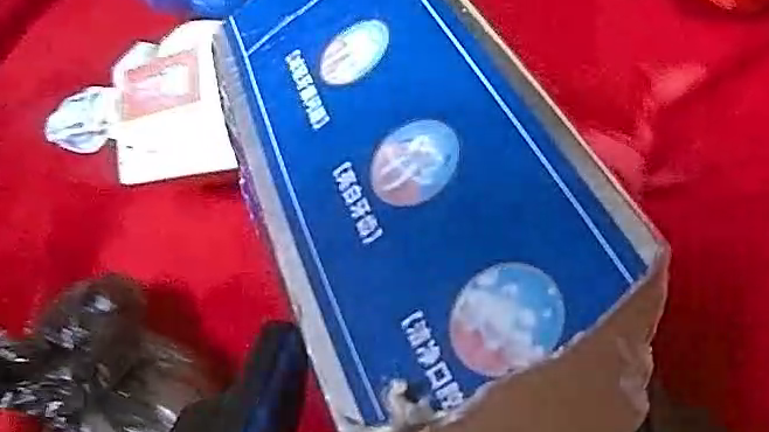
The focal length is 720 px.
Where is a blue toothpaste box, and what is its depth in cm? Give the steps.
Pixel: (476, 285)
Endpoints: (295, 310), (610, 175)
Apparent size = √((610 − 295)² + (310 − 175)²) = 343 px
True size ≈ 4.2 cm
Distance from the camera = focal length × true size / apparent size = 720 × 4.2 / 343 = 8.8 cm
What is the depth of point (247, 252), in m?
0.262
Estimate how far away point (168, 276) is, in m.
0.275
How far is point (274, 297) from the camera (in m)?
0.240
